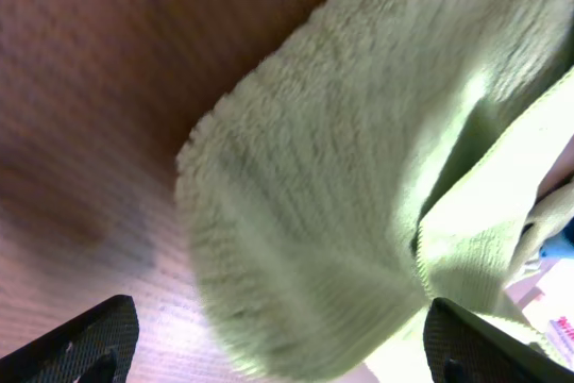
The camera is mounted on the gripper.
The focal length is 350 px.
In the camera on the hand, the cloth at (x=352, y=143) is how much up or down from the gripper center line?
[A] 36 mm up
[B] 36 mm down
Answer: [A] 36 mm up
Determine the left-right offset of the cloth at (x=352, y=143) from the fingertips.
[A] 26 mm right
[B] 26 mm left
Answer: [A] 26 mm right
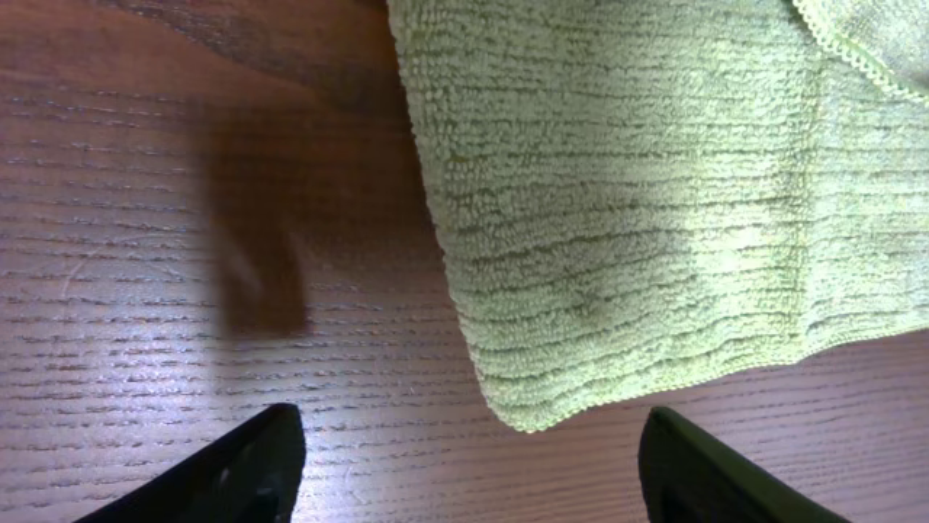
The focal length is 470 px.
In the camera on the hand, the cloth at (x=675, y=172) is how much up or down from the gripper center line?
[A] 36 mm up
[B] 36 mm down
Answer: [A] 36 mm up
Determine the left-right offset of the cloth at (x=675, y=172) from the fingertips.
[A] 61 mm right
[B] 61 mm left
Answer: [A] 61 mm right
